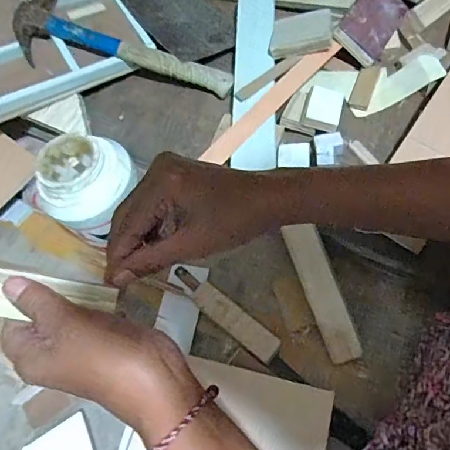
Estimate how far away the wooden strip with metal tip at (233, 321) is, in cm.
48.5
